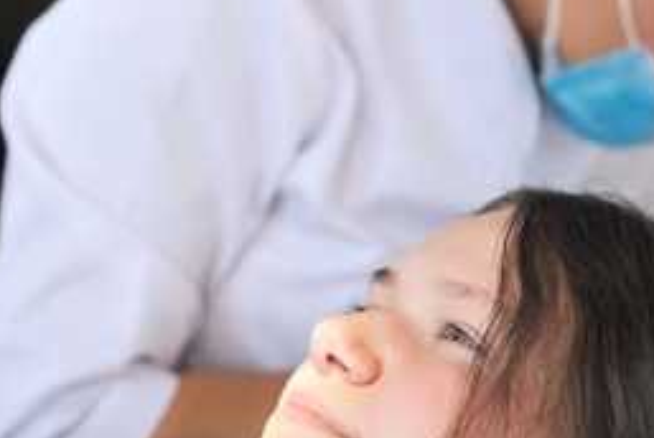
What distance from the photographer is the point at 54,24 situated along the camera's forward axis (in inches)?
52.6

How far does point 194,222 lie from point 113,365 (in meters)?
0.11

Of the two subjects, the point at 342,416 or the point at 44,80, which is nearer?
the point at 342,416

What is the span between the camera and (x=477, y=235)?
43.0 inches

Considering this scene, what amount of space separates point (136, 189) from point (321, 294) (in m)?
0.18

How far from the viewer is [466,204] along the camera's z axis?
1424 mm

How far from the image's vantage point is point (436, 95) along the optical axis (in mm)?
1440

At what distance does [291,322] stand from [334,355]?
0.37 metres

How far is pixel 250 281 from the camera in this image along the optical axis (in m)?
1.38

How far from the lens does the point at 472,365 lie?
3.33ft

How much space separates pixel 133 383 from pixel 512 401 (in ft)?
1.25

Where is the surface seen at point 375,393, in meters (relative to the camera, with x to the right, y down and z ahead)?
(0.03, 0.09, 1.01)

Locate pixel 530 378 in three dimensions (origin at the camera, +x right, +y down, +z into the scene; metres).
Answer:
(0.11, 0.09, 1.02)

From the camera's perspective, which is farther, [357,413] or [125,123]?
[125,123]

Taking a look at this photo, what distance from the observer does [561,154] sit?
1509 mm

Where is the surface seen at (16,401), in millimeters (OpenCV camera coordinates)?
(-214, 125, 1314)

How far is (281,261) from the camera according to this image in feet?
4.52

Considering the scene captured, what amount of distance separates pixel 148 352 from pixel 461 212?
26 cm

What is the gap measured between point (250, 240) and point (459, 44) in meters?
0.22

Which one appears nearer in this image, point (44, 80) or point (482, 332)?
point (482, 332)

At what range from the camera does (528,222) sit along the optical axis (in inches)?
43.0
